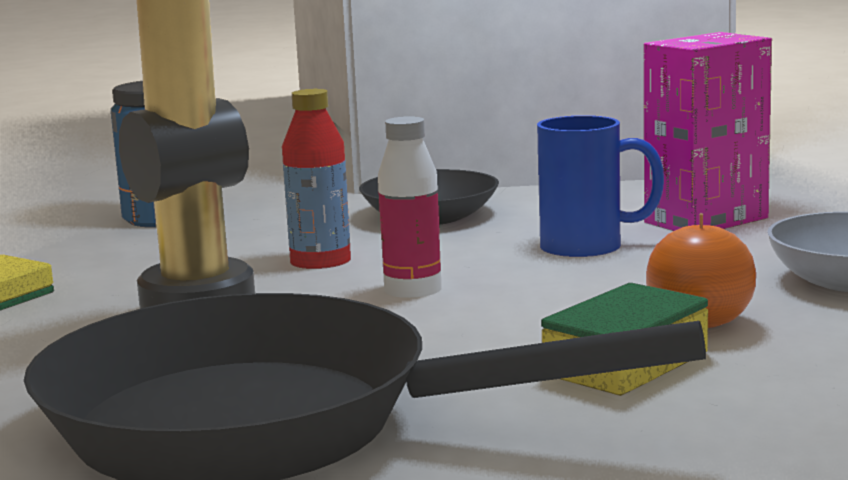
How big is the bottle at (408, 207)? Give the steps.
Physical size ≈ 14.0 cm
Edge pixels: (404, 117), (413, 297)
Size in pixels = sqrt((413 - 404)^2 + (297 - 117)^2) = 180 px
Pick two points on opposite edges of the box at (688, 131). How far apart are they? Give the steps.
Physical size ≈ 11.1 cm
Edge pixels: (644, 131), (769, 131)
Size in pixels = 769 - 644 = 125 px
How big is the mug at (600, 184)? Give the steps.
Physical size ≈ 12.2 cm
Edge pixels: (599, 116), (602, 254)
Size in pixels = sqrt((602 - 599)^2 + (254 - 116)^2) = 138 px
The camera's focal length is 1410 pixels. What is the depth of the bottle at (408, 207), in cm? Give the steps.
Distance = focal length * physical size / size in pixels = 1410 * 14.0 / 180 = 109.7 cm
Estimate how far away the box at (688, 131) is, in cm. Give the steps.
Distance = focal length * physical size / size in pixels = 1410 * 11.1 / 125 = 125.2 cm
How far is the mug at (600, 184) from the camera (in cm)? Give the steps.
Distance = focal length * physical size / size in pixels = 1410 * 12.2 / 138 = 124.7 cm
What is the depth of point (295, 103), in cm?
116.5
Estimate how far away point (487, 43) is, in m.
1.40
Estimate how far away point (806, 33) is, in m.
2.44
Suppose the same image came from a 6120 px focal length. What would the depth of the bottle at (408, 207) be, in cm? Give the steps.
Distance = focal length * physical size / size in pixels = 6120 * 14.0 / 180 = 476.0 cm
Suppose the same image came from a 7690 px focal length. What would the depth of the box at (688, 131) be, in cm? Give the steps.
Distance = focal length * physical size / size in pixels = 7690 * 11.1 / 125 = 682.9 cm
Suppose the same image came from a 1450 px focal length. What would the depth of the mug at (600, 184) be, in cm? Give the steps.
Distance = focal length * physical size / size in pixels = 1450 * 12.2 / 138 = 128.2 cm
